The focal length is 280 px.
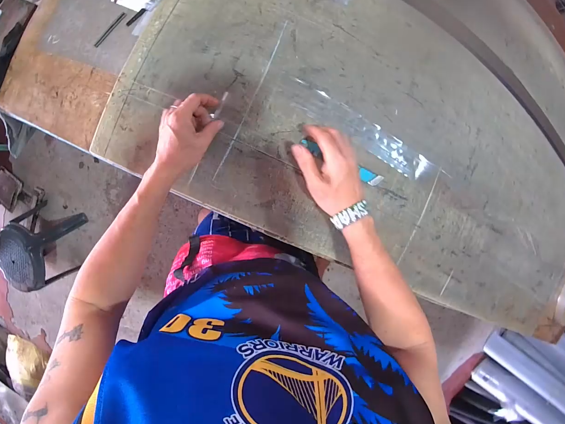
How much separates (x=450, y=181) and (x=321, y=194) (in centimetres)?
33.3

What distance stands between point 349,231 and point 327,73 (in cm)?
28.0

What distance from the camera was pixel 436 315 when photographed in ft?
5.126

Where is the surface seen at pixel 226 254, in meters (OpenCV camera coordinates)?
(-0.107, 0.082, 0.535)

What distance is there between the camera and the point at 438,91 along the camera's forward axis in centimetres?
48.5

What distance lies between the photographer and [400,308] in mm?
358

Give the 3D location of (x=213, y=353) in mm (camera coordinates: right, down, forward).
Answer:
(-58, 126, 224)

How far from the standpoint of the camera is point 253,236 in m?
0.645

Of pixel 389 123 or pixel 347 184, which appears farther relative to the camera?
pixel 389 123

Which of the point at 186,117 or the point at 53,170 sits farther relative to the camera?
the point at 53,170

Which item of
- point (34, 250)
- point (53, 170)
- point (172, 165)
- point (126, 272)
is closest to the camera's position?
point (126, 272)

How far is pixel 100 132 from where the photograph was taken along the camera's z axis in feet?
1.393

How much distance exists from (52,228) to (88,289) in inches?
55.92

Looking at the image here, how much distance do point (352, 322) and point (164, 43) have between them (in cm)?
53.0

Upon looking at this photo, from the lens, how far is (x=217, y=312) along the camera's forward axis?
0.305 meters

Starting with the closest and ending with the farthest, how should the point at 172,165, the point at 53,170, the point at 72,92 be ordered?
the point at 172,165, the point at 72,92, the point at 53,170

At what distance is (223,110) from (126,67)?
20.7 cm

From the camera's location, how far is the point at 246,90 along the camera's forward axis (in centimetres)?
44.3

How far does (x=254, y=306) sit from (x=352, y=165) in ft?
0.762

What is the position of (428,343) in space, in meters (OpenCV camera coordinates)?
(0.214, 0.189, 0.338)

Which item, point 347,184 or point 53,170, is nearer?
point 347,184

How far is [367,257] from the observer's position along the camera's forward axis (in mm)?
379

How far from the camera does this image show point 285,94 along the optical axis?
0.456 meters
